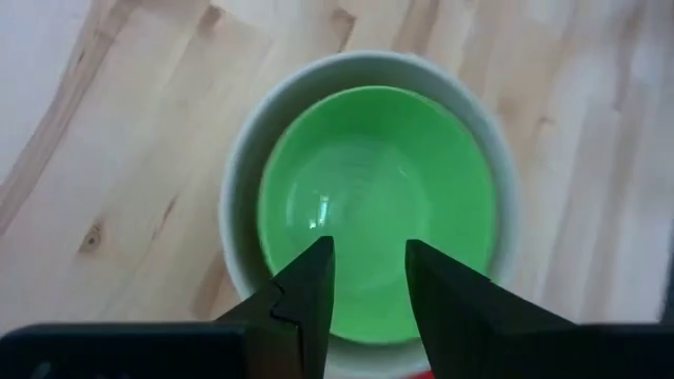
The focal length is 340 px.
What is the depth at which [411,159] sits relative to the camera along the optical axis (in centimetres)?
20.8

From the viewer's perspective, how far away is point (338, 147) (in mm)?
202

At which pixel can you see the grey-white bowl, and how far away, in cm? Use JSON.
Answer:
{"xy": [240, 190], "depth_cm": 14.2}

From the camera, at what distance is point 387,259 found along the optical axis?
20.6cm

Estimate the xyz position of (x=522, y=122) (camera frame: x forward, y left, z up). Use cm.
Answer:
(28.1, -15.1, 5.8)

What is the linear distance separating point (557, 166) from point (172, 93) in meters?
0.302

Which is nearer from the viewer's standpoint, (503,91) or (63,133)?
(63,133)

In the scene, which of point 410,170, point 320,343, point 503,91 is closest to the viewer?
point 320,343

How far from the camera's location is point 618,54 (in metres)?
0.329

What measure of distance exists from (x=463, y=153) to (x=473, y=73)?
115 millimetres

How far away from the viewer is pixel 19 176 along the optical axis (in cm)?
17.5

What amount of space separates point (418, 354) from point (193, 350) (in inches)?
5.65

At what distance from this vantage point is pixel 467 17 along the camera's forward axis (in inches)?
10.65

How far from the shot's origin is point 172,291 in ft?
0.633

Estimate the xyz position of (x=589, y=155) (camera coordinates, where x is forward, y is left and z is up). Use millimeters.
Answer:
(304, -224, 34)

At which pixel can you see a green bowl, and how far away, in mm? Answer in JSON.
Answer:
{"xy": [379, 212], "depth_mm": 211}

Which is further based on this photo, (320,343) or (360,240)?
(360,240)

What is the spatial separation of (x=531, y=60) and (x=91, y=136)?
32.8cm

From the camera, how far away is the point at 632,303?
307 mm
